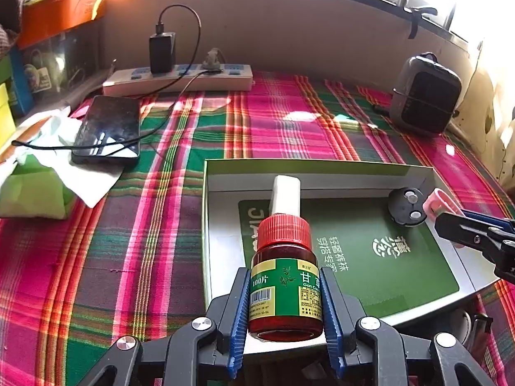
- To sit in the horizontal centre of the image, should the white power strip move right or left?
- right
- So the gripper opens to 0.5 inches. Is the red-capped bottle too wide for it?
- yes
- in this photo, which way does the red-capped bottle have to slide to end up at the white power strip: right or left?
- left
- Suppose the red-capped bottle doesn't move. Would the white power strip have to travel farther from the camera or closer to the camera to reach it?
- closer
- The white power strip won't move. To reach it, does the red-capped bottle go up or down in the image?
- up
